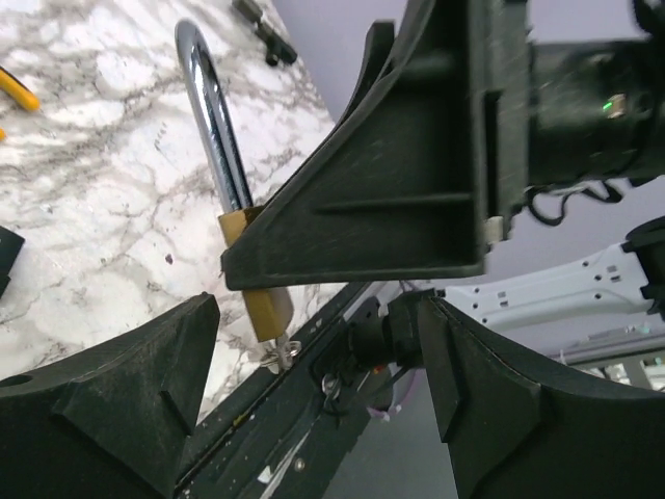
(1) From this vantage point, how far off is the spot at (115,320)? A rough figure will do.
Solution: 33 centimetres.
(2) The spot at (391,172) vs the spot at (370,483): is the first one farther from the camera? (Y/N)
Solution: N.
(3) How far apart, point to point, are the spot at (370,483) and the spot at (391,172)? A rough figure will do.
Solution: 47 centimetres.
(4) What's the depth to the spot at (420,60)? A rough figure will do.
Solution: 11 centimetres.
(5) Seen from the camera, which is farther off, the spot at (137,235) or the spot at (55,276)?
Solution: The spot at (137,235).
